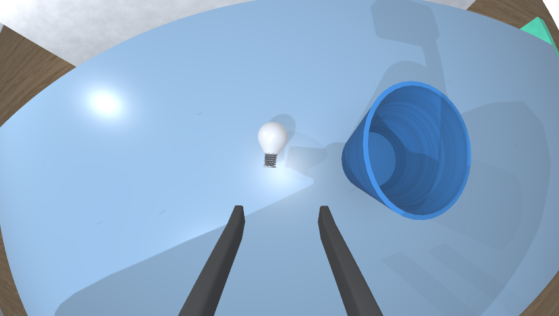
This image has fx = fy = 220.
How far does the surface at (225, 210) sit from the gripper fingertips? A rough figure will do. Answer: Distance is 9 cm.
What left-right shift would put the TCP in line with the cup? A rough figure will do. Answer: Probably 12 cm right.
In order to align with the surface at (180, 149), should the arm translate left or right? Answer: For the surface at (180, 149), it's left.
Is 10 cm more than the distance from the fingertips to the bulb? (Y/N) Answer: Y
